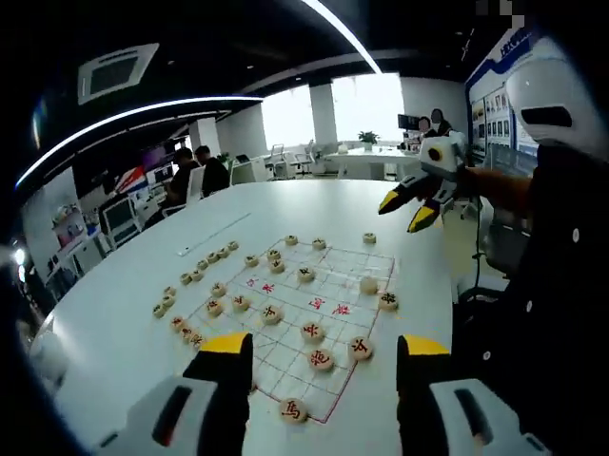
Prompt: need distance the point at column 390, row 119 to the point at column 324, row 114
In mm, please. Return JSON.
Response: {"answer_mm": 1529}

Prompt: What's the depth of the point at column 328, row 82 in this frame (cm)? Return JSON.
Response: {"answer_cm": 350.8}

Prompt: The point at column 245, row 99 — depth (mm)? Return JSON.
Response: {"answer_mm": 3832}

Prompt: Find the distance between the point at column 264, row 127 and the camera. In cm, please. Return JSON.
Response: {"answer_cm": 468.5}

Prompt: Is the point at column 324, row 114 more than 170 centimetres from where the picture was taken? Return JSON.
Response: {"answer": true}

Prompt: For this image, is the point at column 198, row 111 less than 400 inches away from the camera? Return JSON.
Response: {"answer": true}

